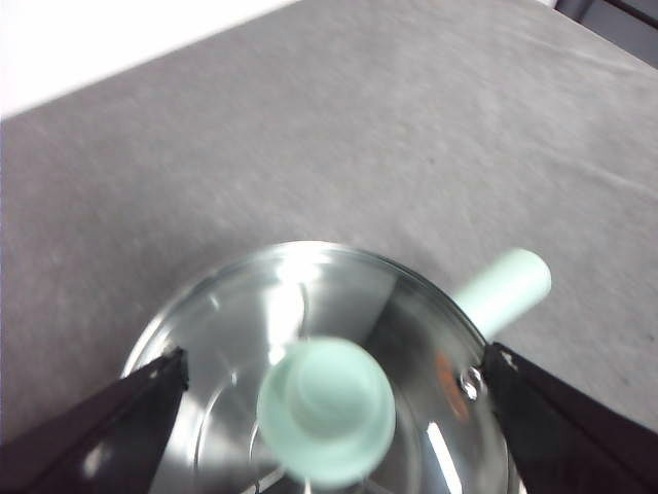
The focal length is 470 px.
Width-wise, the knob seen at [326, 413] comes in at 4.8 centimeters.
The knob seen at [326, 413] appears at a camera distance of 14.6 centimeters.
